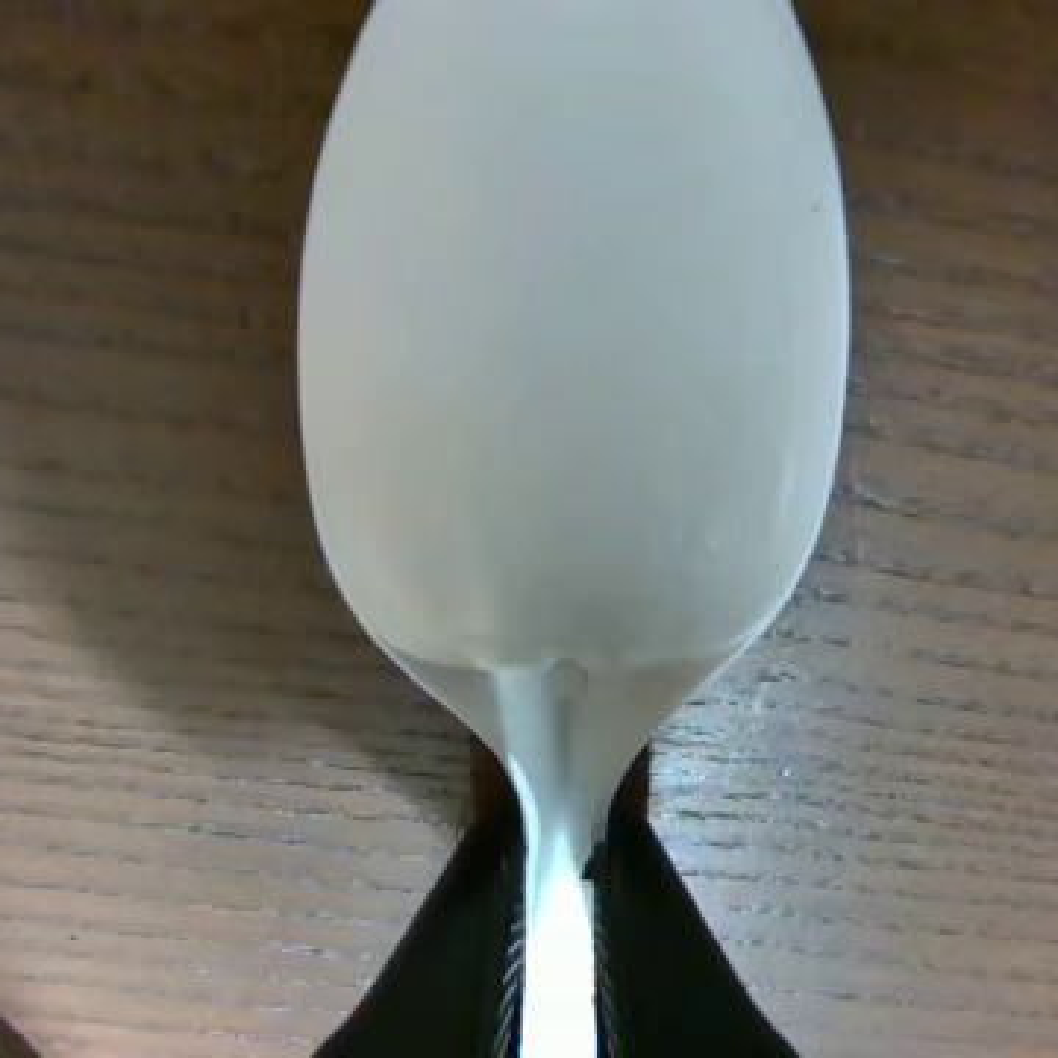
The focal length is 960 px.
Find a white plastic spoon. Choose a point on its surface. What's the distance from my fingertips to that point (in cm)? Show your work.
Where the fingertips would meet: at (537, 869), depth ~ 9.5 cm
White plastic spoon: at (577, 277), depth ~ 6.2 cm
Forward = object depth - fingertip depth = 6.2 - 9.5 = -3.3 cm
Right of the fingertips ~ 0.3 cm
Down from the fingertips ~ -5.0 cm
Distance = sqrt(forward**2 + right**2 + down**2) = sqrt((-3.3)**2 + 0.3**2 + (-5.0)**2) = 6.0 cm
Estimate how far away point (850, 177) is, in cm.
6.0
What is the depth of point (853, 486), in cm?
7.3
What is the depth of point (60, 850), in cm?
9.5
